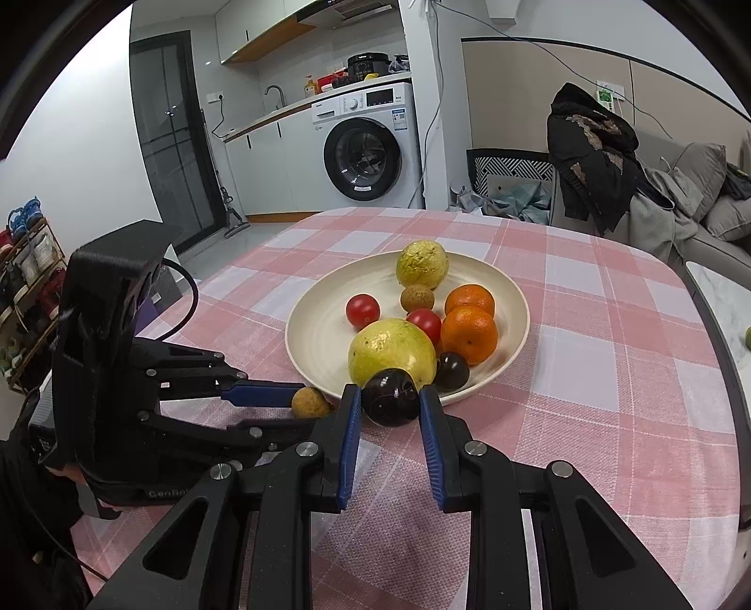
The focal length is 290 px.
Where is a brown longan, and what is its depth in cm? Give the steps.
Location: (309, 402)
Edge pixels: (291, 403), (330, 401)
Apparent span = √((330 − 291)² + (403 − 401)²) = 39 px
True span ≈ 2.6 cm
Depth = focal length × true span ÷ apparent span = 290 × 2.6 ÷ 39 = 19.3 cm
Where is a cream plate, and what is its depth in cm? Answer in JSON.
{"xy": [309, 338], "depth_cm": 24.6}
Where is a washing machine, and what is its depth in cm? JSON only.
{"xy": [370, 159], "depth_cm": 153.7}
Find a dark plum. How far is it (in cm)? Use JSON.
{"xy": [451, 370], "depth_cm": 18.1}
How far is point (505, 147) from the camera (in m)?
1.507
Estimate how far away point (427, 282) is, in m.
0.269
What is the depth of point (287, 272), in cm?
37.8
